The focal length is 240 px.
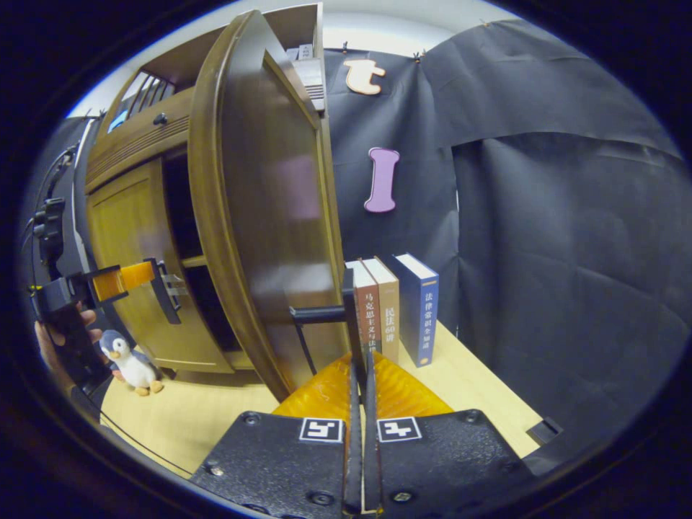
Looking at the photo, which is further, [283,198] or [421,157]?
[421,157]

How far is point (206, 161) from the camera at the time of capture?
0.246 ft

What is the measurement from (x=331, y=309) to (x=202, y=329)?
14.76 inches

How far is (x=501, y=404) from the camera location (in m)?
0.274

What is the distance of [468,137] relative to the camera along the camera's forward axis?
26.15 inches

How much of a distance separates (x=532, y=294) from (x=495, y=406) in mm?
411

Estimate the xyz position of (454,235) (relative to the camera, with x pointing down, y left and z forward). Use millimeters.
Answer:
(-118, -454, 891)

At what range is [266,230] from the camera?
129 mm

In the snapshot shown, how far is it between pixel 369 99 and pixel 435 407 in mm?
1152

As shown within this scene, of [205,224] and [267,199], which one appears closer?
[205,224]

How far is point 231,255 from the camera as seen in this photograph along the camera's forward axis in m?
0.092

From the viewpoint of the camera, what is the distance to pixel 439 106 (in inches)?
30.09

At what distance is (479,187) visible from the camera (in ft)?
2.267

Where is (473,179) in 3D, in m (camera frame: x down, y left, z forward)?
(-0.338, -0.463, 0.713)

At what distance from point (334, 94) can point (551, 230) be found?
1.005 meters

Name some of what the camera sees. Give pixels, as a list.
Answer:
- black cloth wall [566,251]

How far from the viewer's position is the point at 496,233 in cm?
64.9

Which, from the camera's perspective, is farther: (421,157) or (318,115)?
(421,157)
